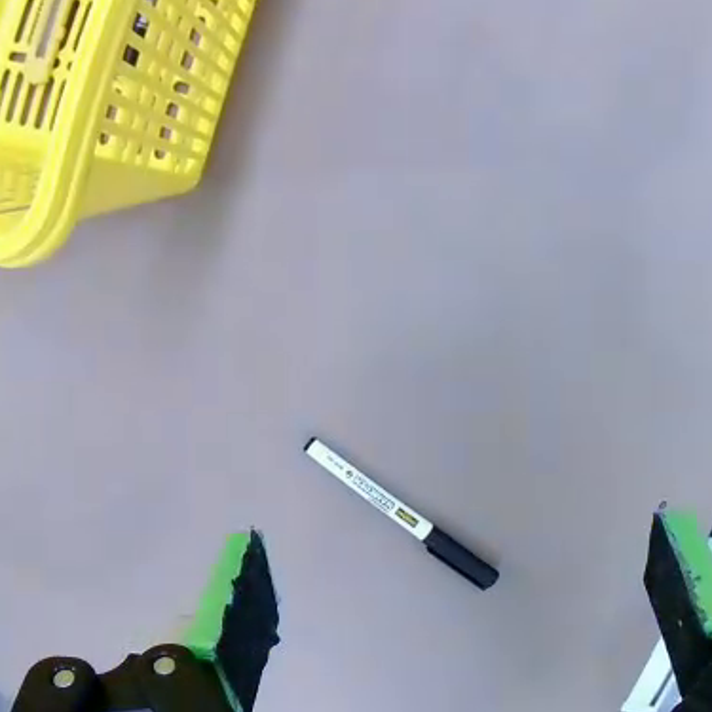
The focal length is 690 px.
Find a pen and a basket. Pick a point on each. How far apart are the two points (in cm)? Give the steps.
Pen: at (359, 483), depth: about 38.8 cm
Basket: at (40, 21), depth: about 36.3 cm
Offset in the image plane: about 35.8 cm
Depth offset = 38.8 - 36.3 = 2.5 cm
Straight-line distance = sqrt(offset in the image plane^2 + depth offset^2) = sqrt(35.8^2 + 2.5^2) = 35.9 cm
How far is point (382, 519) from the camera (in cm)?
39.6
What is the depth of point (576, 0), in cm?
35.5
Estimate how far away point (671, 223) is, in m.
0.366
